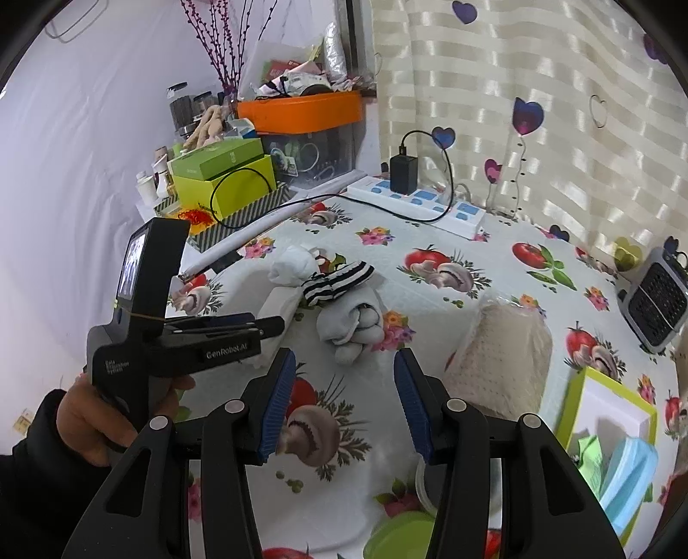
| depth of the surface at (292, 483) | 7 in. |
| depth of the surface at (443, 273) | 13 in. |
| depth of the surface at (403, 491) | 6 in. |
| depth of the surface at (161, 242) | 5 in. |
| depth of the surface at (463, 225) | 15 in. |
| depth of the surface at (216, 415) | 3 in. |
